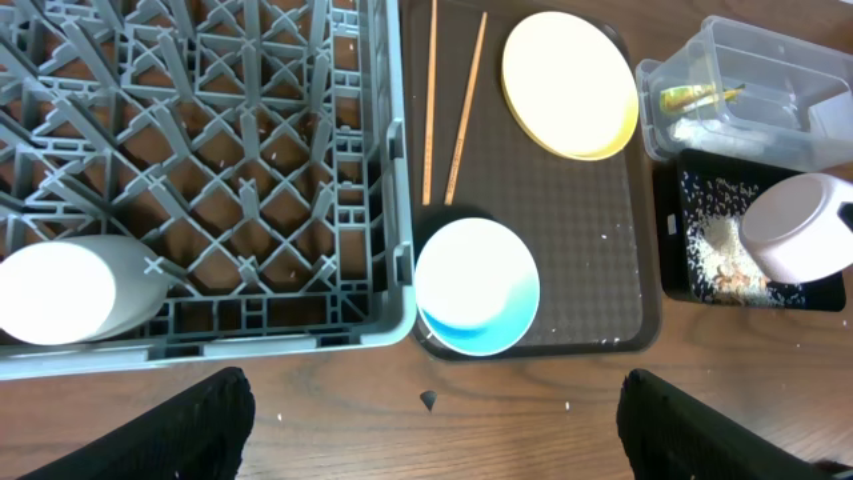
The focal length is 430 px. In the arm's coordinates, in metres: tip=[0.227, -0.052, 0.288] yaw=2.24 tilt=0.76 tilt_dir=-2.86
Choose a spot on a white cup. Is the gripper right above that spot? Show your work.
White cup: at (81, 294)
Where the gripper would land: (309, 354)
Error right in the image ~ -0.134 m
Error up in the image ~ 0.035 m
Image right, in the arm's axes = (cos(yaw), sin(yaw)) = (cos(2.24), sin(2.24)) = (-0.620, 0.784)
Image up, in the arm's axes = (-sin(yaw), cos(yaw)) = (-0.784, -0.620)
Move = error right * image right + error up * image up = -0.134 * (-0.620, 0.784) + 0.035 * (-0.784, -0.620) = (0.056, -0.127) m
Target = tip + move = (0.227, -0.052) + (0.056, -0.127) = (0.283, -0.179) m
Length of the move = sqrt(0.056**2 + (-0.127)**2) = 0.139 m
Lined up (within 0.02 m)? 0.139 >= 0.02, so no
